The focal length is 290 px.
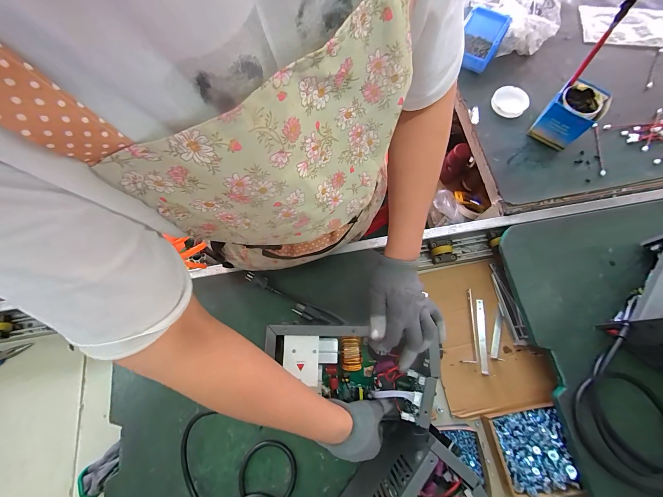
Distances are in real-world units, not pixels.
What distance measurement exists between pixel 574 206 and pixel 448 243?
12.17 inches

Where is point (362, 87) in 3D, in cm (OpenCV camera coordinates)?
(2.5, -13.0, 23.0)

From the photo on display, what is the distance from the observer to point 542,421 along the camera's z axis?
565 mm

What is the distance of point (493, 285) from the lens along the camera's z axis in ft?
2.214

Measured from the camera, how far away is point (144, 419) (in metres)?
0.538

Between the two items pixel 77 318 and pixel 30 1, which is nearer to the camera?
pixel 30 1

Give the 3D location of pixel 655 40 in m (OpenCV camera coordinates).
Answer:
(0.867, -0.556, 0.765)

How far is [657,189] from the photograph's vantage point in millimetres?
652

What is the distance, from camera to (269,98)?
17.5cm

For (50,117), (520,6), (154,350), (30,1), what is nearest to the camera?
(30,1)

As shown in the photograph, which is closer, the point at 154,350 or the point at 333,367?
the point at 154,350

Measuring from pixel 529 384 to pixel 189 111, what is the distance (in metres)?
0.768

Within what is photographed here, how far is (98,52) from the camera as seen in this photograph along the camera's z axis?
13.3 cm

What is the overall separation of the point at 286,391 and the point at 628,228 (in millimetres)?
785

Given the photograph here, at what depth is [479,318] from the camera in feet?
2.173

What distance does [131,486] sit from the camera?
1.637 feet

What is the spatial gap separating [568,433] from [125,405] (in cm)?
83.4

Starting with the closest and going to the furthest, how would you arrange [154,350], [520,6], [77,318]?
[77,318] → [154,350] → [520,6]

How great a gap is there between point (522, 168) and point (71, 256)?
2.677 ft

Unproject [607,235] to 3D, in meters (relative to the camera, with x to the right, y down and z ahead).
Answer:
(0.603, -0.029, 0.624)

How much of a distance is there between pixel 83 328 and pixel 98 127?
14.6cm

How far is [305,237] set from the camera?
0.318m

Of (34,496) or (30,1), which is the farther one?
(34,496)
